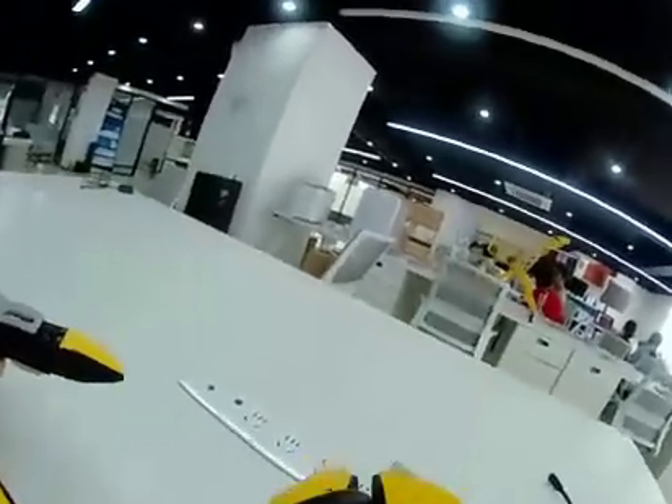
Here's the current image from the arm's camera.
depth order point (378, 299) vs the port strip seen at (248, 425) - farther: point (378, 299)
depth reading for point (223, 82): 3.0 meters
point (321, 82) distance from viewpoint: 2.9 meters
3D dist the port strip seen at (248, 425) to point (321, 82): 3.1 meters
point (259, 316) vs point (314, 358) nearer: point (314, 358)
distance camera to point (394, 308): 2.3 meters
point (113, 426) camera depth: 0.2 meters
